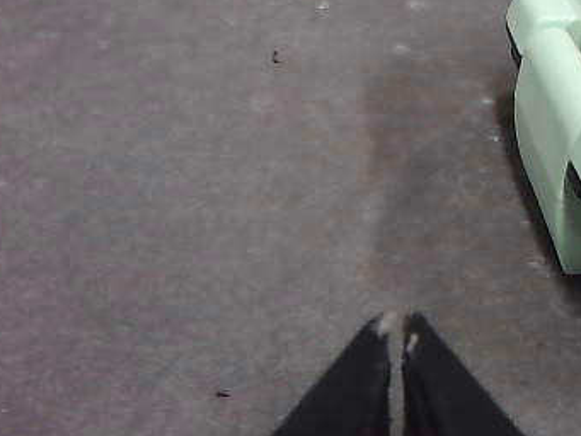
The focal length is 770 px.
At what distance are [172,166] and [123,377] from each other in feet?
0.40

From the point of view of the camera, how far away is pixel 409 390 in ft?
0.34

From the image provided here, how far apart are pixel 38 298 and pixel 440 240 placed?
0.507 feet

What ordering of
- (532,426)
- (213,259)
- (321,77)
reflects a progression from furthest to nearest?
(321,77) > (213,259) > (532,426)

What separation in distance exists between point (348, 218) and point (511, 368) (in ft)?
0.33

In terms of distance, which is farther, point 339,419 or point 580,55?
point 580,55

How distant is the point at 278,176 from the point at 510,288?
0.12 metres

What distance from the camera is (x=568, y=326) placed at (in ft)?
0.91

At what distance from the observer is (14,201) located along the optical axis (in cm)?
35.1

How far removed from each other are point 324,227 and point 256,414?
0.10m

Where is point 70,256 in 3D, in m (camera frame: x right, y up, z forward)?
(-0.085, -0.014, 0.321)

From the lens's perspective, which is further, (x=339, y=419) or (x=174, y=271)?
(x=174, y=271)

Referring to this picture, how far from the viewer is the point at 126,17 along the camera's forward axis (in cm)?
50.3

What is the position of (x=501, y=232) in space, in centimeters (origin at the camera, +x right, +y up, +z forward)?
(8.9, -0.7, 31.9)

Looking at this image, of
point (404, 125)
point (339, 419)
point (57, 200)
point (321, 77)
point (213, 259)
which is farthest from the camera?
point (321, 77)

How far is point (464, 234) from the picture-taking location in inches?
12.59

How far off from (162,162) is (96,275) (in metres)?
0.08

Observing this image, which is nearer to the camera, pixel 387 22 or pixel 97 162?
pixel 97 162

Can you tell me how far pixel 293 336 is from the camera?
281mm

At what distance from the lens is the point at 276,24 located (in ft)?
1.61

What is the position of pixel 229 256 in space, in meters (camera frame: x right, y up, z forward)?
(-0.024, -0.015, 0.317)

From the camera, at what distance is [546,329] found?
0.904 feet

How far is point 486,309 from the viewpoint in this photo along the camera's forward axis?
0.28 meters
